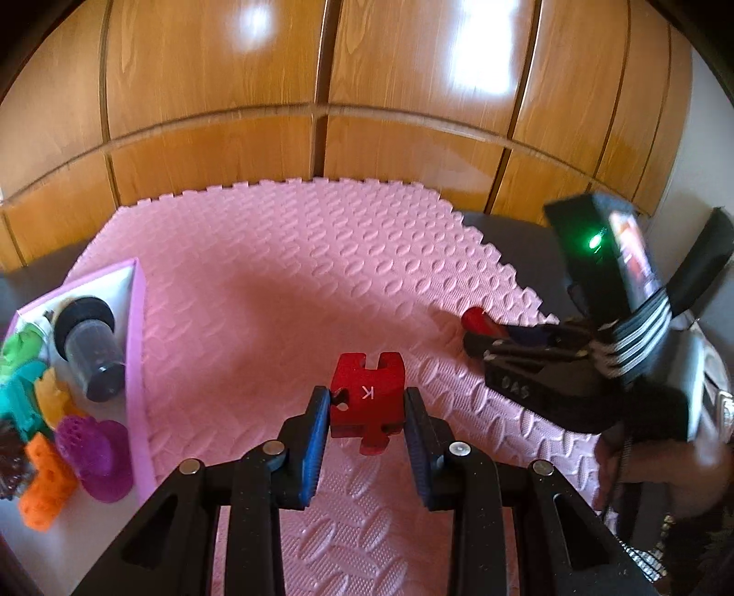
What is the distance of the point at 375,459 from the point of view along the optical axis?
0.503 ft

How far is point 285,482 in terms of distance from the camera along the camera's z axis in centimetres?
6.8

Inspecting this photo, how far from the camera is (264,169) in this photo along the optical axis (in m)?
0.409

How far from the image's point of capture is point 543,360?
132 mm

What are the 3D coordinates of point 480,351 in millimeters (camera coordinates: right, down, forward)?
(90, 24, 206)

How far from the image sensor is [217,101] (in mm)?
293

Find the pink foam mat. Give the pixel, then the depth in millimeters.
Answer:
(285, 275), 257 millimeters

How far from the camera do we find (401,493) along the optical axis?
0.139 meters

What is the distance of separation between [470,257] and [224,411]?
0.313 metres

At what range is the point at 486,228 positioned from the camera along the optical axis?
0.473 metres

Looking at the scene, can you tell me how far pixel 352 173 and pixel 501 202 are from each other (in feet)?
1.195

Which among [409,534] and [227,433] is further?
[227,433]

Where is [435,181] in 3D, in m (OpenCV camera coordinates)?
(0.141, -0.279, 0.508)

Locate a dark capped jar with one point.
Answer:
(90, 349)

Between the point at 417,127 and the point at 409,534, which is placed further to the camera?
the point at 417,127

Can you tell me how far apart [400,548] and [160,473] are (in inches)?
5.72

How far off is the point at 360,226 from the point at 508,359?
0.843 feet

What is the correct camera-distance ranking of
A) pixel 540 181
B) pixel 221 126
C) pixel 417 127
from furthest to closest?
1. pixel 540 181
2. pixel 417 127
3. pixel 221 126

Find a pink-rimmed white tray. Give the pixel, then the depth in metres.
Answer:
(138,349), 0.158 metres

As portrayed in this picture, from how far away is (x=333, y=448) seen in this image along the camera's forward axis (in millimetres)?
155
